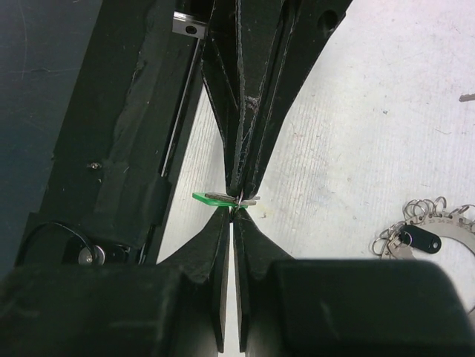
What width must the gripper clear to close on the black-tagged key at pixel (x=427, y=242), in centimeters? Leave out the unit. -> 2.2
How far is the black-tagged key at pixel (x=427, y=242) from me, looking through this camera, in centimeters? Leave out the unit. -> 31.5
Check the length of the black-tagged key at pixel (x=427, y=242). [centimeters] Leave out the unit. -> 4.7
